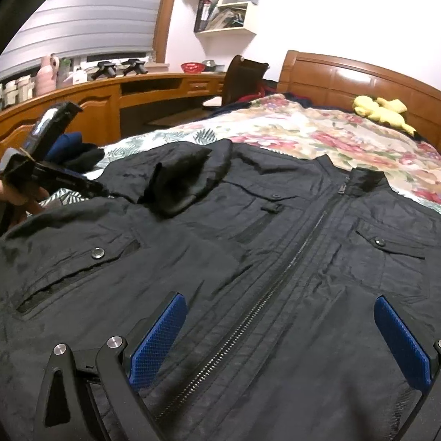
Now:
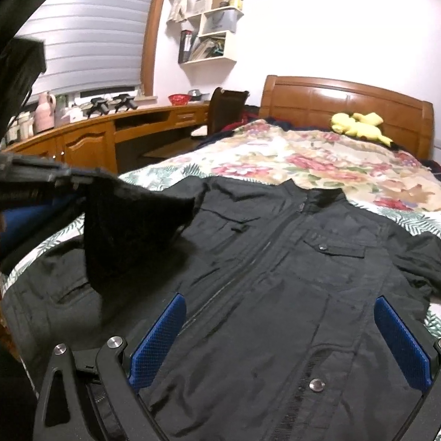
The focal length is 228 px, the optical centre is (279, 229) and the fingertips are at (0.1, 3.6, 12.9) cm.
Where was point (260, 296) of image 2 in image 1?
[320, 313]
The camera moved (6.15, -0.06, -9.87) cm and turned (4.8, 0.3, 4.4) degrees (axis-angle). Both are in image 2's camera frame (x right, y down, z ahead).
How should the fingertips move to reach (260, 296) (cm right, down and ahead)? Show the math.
Match in image 1: (320, 313)
Lens distortion: small
Corrected for the turn = (320, 313) rotated by (-4.8, -0.3, -4.4) degrees = (327, 332)
Shift in x = 327 - 260 = 67 px
Pixels from centre = 327 - 279 = 48 px
Depth = (focal length · move right - pixels from centre · move ahead) / shift = (228 · 6.15 - 48 · (-9.87)) / 67 = (1402.2 - (-473.76)) / 67 = 1875.96 / 67 = 28.0 cm
Right of the camera ≈ -2.4 cm
Down from the camera ≈ 8.4 cm
From the fingertips = (right, down, depth) - fingertips = (-2.4, 8.4, 28.0) - (0.1, 3.6, 12.9) = (-2.5, 4.8, 15.1) cm
Between the fingers? no
